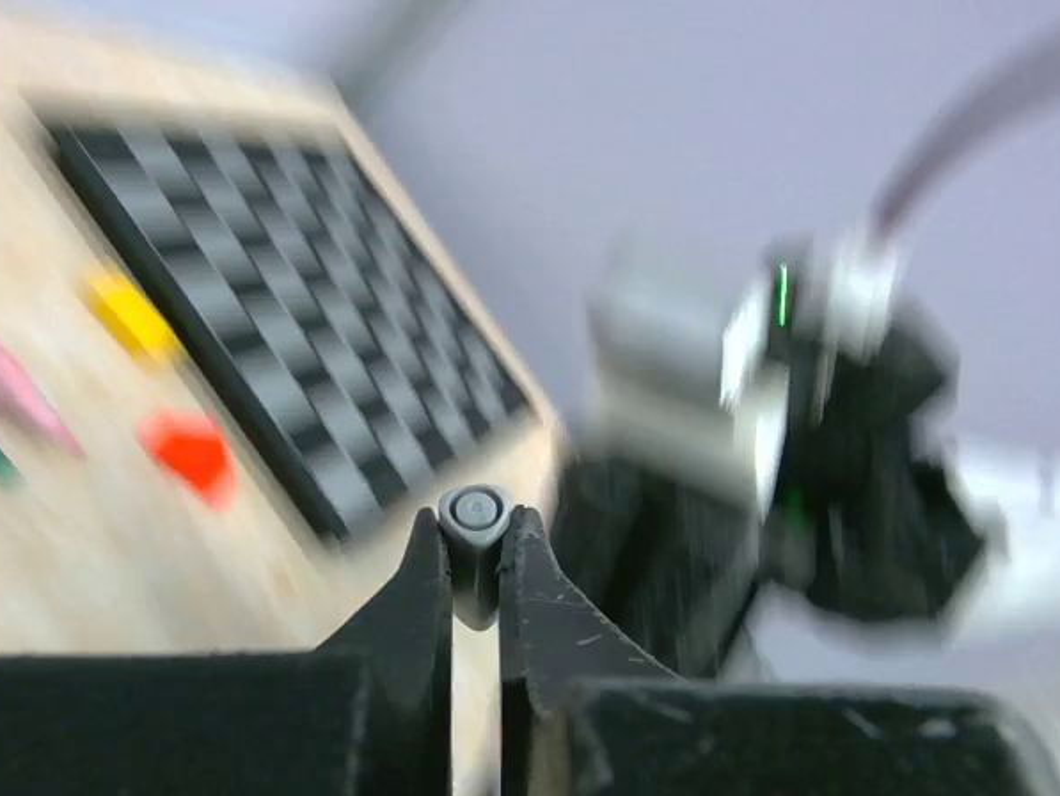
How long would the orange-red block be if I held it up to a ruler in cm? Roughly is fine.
6

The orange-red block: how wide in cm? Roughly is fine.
3

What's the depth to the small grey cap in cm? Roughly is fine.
13

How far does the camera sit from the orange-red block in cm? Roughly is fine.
40

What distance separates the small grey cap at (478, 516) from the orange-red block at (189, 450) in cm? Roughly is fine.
31

